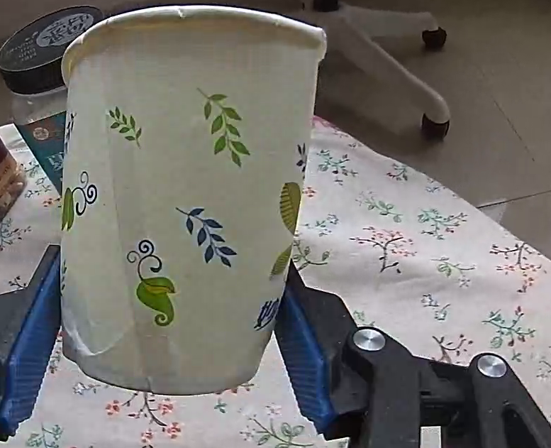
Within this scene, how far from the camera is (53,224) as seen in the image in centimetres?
36.5

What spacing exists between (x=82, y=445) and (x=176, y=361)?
0.745 feet

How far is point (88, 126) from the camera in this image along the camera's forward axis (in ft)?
0.282

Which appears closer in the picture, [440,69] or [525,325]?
[525,325]

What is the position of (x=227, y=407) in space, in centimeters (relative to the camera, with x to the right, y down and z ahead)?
(-2.5, 12.0, 26.9)

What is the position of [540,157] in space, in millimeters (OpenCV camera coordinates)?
(517, -97, 723)

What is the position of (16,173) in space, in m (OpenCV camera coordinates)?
(-0.257, -0.045, 0.382)

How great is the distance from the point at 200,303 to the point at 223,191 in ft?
0.075

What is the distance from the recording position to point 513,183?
695mm

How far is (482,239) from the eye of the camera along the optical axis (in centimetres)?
35.0

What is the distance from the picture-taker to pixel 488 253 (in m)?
0.333

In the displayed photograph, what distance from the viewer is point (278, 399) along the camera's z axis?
271 mm

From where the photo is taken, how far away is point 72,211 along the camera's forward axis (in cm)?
9.2

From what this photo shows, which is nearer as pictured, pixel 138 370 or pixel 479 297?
pixel 138 370

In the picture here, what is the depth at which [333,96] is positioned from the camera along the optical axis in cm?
86.1

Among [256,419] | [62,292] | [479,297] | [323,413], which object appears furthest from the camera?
[479,297]

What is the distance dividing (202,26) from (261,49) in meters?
0.012

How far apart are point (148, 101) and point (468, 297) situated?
0.945ft

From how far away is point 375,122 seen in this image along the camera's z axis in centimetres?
80.5

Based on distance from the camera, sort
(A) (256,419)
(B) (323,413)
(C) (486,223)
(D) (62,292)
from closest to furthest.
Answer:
(B) (323,413)
(D) (62,292)
(A) (256,419)
(C) (486,223)

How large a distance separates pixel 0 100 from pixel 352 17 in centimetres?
93.8

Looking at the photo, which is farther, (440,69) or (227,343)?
(440,69)

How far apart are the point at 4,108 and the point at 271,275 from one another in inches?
45.65
